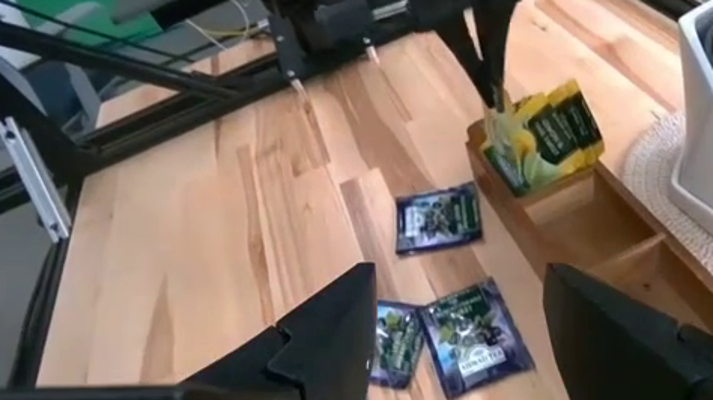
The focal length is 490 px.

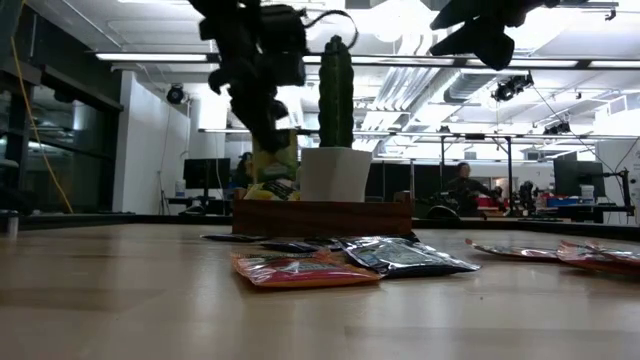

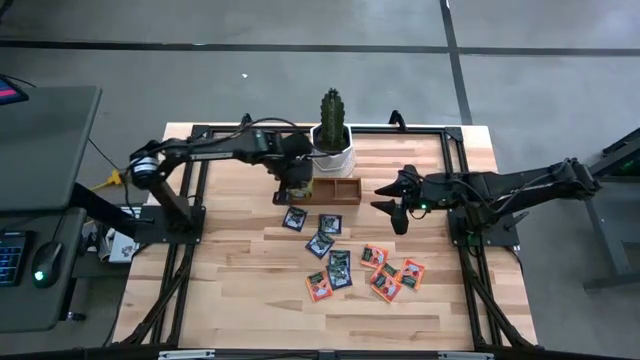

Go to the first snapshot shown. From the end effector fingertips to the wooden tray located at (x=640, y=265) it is twenty-six centimetres.
